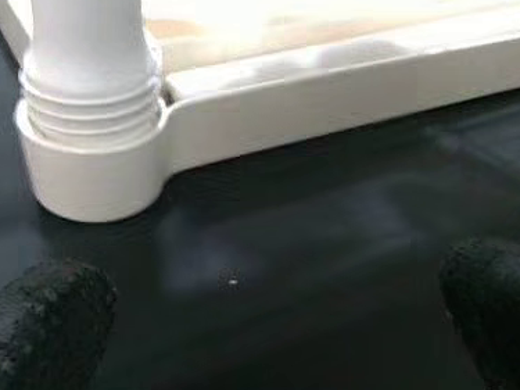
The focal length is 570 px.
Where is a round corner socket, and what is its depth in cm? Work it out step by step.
Position in the image: (83, 185)
Edges: (25, 157), (166, 178)
Apparent span = √((166 − 25)² + (178 − 157)²) = 143 px
Real span ≈ 5.5 cm
Depth = focal length × real span / apparent span = 570 × 5.5 / 143 = 21.9 cm
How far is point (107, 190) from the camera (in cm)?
20.9
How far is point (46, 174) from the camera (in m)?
0.200
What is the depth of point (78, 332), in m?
0.085
